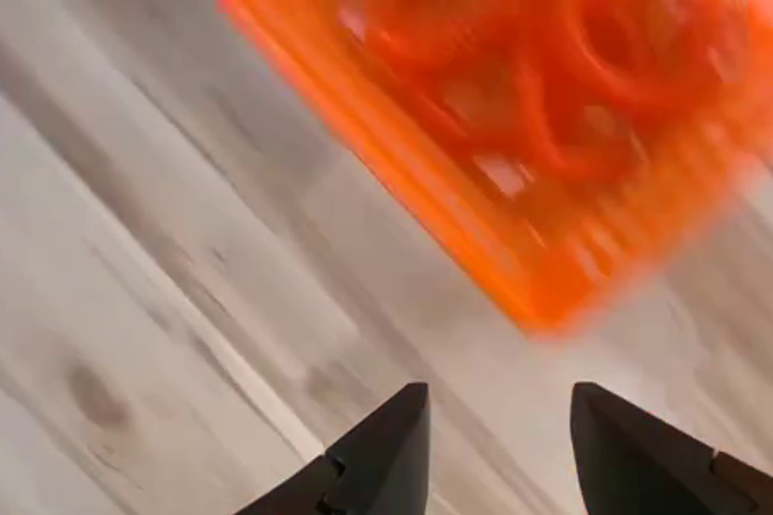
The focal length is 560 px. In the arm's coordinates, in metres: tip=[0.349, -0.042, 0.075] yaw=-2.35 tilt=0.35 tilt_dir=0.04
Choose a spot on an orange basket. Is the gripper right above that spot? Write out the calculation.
Orange basket: pixel (618, 118)
Spot straight below the gripper: (548, 335)
Offset right in the picture ≈ 0.020 m
Offset up in the picture ≈ 0.066 m
Picture right, in the arm's axes = (cos(yaw), sin(yaw)) = (cos(-2.35), sin(-2.35)) = (-0.703, -0.711)
Picture up, in the arm's axes = (-sin(yaw), cos(yaw)) = (0.711, -0.703)
Move = offset right · picture right + offset up · picture up = 0.020 · (-0.703, -0.711) + 0.066 · (0.711, -0.703) = (0.033, -0.061) m
New position = tip + move = (0.349, -0.042) + (0.033, -0.061) = (0.382, -0.103) m
Distance to move = √(0.033² + (-0.061)²) = 0.069 m
Lined up (within 0.02 m)? 0.069 ≥ 0.02, so no
